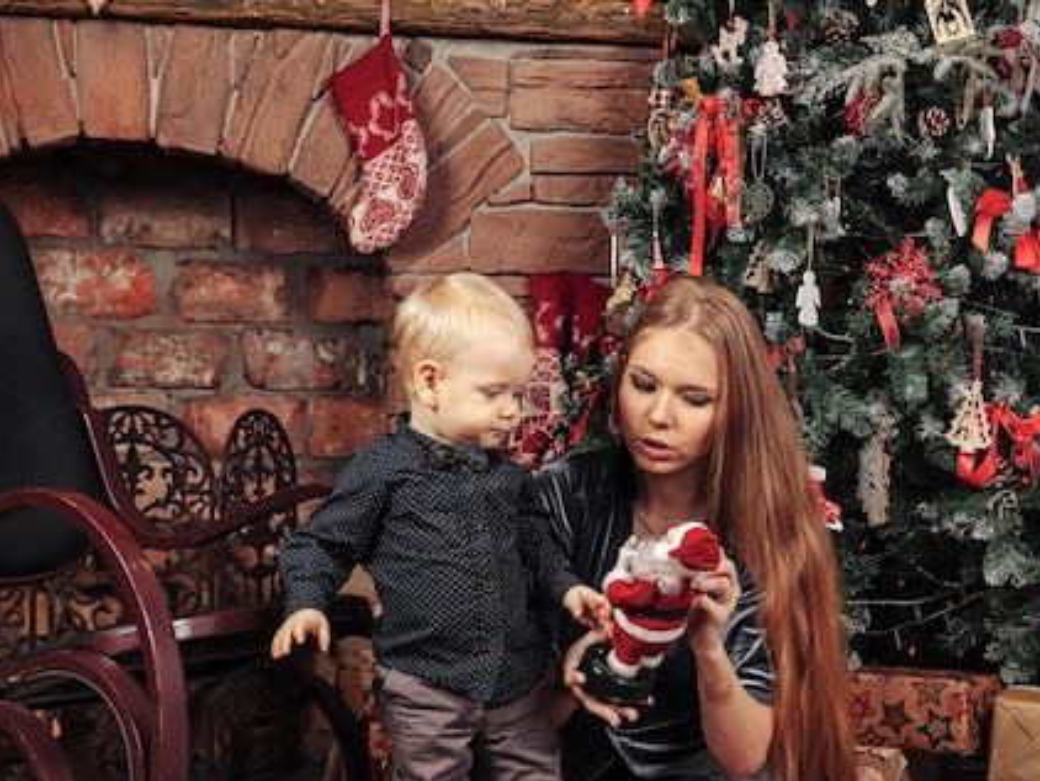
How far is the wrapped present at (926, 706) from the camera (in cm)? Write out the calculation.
Edge pixels: (850, 704), (991, 714)
Real size ≈ 22.6 cm
Size in pixels = √((991 − 850)² + (714 − 704)²) = 141 px
Focal length ≈ 1770 px
Depth = focal length × real size ÷ size in pixels = 1770 × 22.6 ÷ 141 = 283.7 cm
